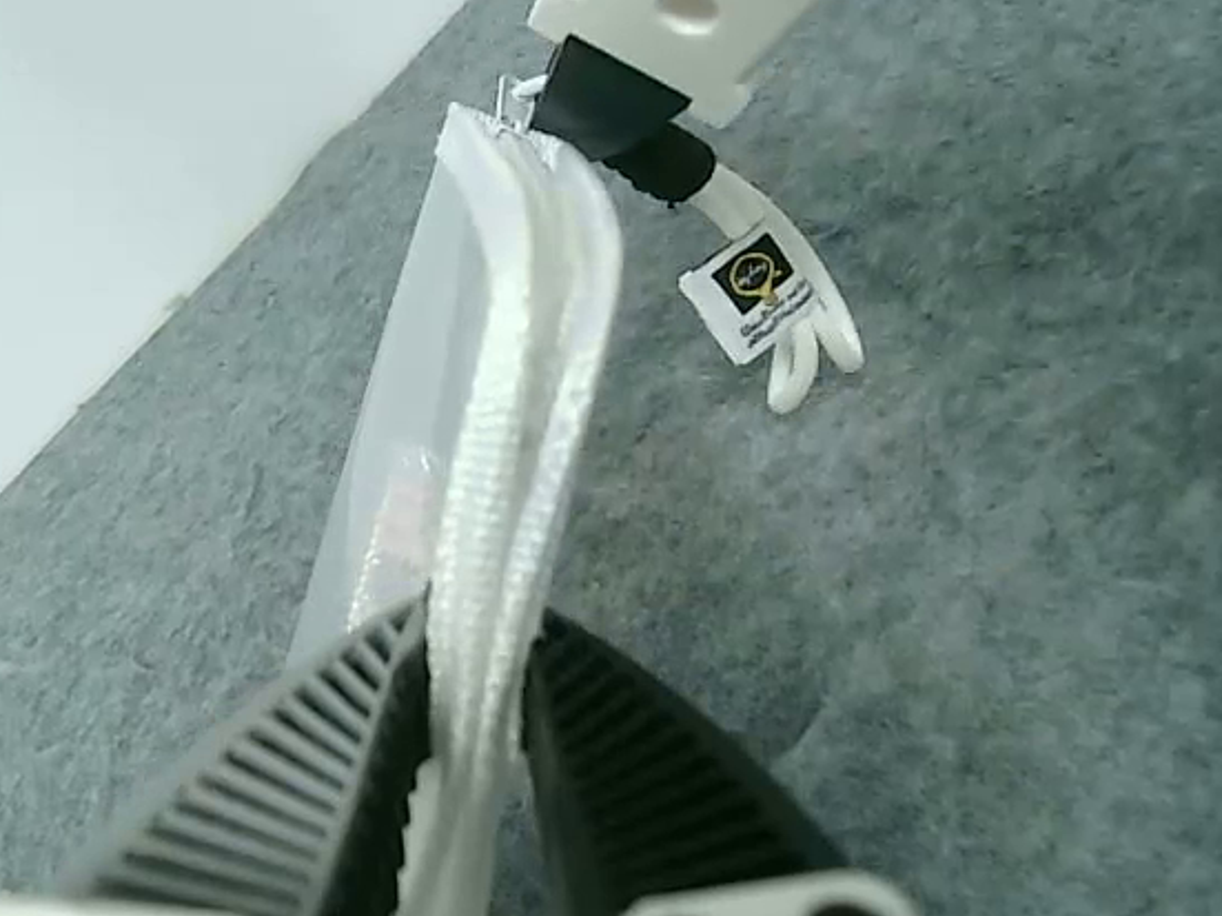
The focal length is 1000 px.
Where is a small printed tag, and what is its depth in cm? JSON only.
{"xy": [748, 293], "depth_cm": 25.6}
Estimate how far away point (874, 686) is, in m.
0.229
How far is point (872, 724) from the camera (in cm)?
22.5
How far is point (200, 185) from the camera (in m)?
0.513
